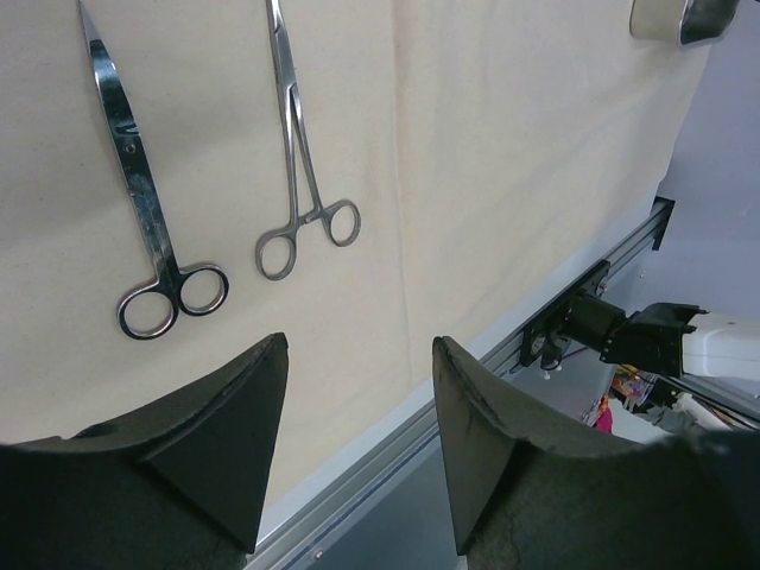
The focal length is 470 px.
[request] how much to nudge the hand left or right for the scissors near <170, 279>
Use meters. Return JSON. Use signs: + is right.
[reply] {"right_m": -0.091}
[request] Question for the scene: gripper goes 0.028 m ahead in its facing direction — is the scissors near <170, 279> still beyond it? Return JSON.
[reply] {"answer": true}
